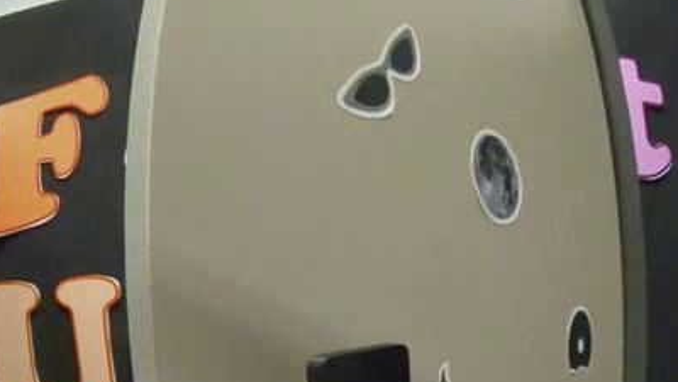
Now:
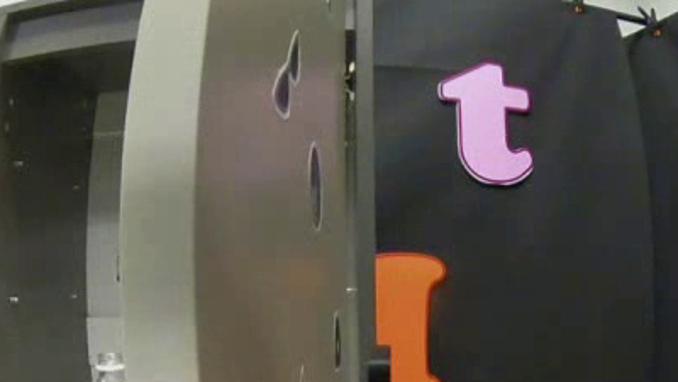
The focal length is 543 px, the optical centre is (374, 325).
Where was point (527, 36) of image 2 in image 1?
[648, 31]
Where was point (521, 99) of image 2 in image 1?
[656, 94]
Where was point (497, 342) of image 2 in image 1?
[650, 340]
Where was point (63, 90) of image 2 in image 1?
hidden
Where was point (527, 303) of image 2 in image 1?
[677, 299]
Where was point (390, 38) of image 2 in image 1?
hidden
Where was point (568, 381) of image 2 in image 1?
out of view
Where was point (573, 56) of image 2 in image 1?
out of view
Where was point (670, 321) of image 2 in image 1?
out of view
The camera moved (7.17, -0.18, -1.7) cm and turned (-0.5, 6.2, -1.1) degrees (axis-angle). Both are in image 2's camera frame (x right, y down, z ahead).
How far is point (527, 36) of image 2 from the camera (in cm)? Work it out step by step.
In image 1: (648, 31)
Lens distortion: too large to triangulate
Estimated depth: about 40.3 cm
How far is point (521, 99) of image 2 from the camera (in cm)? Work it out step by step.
In image 1: (656, 94)
Lens distortion: too large to triangulate
Estimated depth: about 40.2 cm
